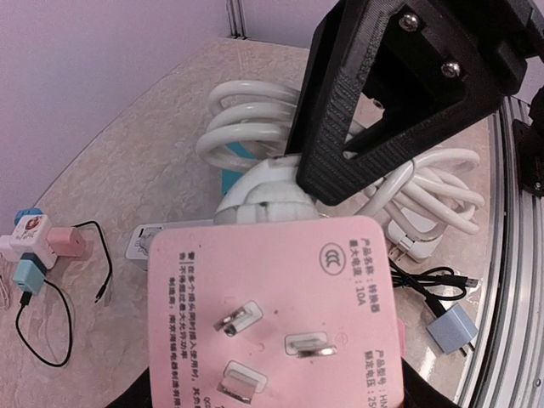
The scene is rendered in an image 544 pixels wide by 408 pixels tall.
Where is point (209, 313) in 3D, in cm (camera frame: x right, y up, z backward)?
(-1.4, -2.5, -6.5)

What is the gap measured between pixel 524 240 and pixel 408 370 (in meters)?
0.427

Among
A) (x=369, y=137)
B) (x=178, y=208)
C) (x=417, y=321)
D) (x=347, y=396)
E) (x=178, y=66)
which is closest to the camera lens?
(x=347, y=396)

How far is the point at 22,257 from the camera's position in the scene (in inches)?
11.76

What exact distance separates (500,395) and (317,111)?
0.375 metres

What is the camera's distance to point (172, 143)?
0.489m

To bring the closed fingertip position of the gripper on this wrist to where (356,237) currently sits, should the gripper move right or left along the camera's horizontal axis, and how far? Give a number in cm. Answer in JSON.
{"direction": "right", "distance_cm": 1.9}

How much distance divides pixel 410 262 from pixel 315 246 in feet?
1.028

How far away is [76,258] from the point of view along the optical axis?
37.0 centimetres

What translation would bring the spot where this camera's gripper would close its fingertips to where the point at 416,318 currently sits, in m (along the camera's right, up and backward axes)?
(0.161, -0.078, -0.202)

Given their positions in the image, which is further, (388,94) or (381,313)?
(388,94)

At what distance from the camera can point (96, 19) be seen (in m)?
0.412

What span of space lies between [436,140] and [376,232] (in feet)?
0.138

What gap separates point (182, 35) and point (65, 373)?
0.716m

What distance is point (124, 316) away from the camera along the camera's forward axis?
321 mm

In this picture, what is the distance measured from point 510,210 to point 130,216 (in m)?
0.578

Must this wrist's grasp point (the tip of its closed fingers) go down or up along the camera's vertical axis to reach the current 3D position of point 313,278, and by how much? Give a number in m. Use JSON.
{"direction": "up", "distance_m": 0.034}

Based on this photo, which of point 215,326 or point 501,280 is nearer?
point 215,326

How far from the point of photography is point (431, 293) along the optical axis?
286mm

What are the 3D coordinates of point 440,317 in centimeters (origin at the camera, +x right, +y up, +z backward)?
(17.4, -11.7, -26.3)

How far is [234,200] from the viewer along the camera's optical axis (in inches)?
3.54

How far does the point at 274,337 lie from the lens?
0.062 meters

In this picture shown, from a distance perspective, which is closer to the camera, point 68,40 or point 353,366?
point 353,366

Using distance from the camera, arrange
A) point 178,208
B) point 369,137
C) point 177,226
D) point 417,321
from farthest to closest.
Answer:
point 178,208 > point 177,226 > point 417,321 > point 369,137

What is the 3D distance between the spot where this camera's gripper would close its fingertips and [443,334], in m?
0.260

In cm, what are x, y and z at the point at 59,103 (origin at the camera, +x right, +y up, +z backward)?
(-38.3, 18.2, -42.4)

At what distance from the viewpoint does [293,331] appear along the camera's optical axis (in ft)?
0.206
